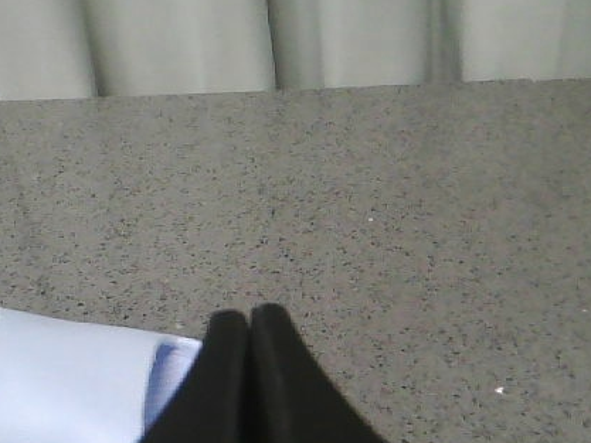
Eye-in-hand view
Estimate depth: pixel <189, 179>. 508 mm or so.
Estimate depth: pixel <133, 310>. 400 mm or so.
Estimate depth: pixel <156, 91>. 638 mm or so.
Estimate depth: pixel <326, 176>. 505 mm or so.
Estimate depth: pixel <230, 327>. 106 mm or so.
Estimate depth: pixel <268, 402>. 86 mm or so.
